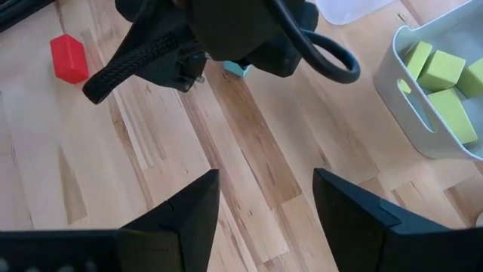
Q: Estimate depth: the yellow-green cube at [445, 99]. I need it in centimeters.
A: 26.5 centimetres
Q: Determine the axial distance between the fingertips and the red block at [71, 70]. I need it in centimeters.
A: 25.8 centimetres
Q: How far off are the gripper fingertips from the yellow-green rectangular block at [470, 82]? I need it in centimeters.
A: 28.4 centimetres
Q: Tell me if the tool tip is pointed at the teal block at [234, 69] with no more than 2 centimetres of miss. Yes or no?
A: no
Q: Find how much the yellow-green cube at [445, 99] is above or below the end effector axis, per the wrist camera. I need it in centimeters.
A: up: 0.1 centimetres
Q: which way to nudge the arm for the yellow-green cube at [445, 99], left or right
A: right
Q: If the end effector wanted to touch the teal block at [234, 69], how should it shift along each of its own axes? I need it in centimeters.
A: left: 2.7 centimetres / up: 2.6 centimetres / forward: 23.9 centimetres
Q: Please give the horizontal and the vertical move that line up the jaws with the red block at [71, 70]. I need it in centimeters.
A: left: 25.9 centimetres / up: 2.3 centimetres
